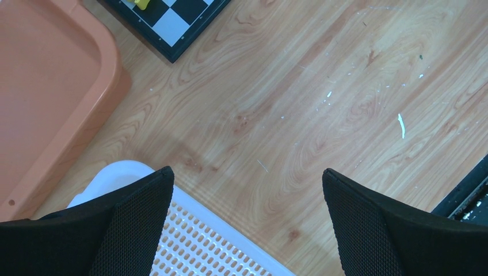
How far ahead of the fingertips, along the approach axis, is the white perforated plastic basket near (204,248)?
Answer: 21 mm.
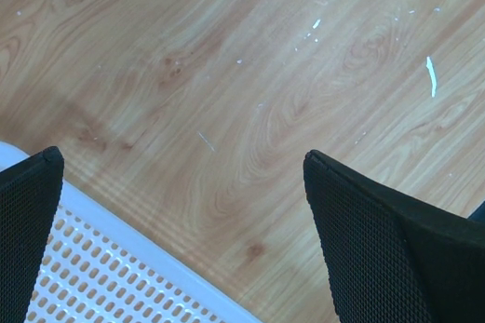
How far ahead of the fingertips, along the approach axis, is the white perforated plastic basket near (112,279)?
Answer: 21 mm.
